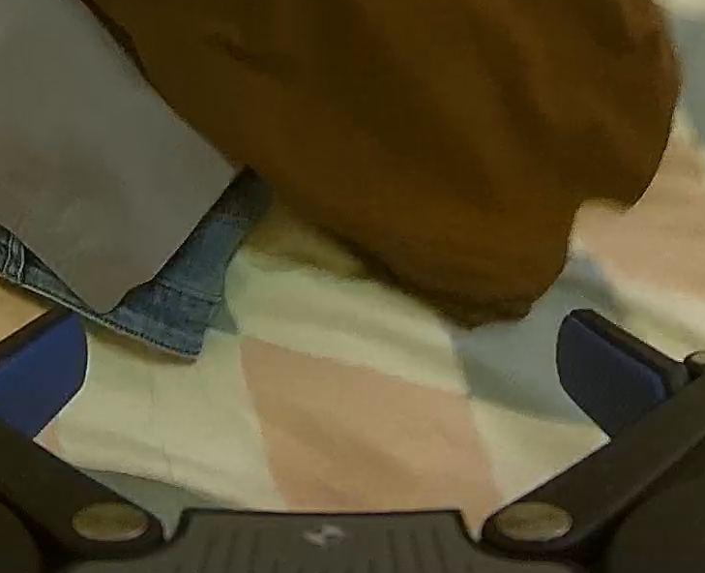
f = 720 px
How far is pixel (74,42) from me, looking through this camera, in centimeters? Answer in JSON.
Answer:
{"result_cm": 32.6}
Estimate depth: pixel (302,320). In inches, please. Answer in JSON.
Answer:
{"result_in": 16.8}
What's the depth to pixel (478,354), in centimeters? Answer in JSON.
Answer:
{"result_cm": 42.4}
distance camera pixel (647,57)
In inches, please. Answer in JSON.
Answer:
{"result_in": 18.0}
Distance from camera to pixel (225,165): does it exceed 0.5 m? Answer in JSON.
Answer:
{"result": false}
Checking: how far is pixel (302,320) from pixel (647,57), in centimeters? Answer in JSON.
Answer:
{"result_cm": 29.7}
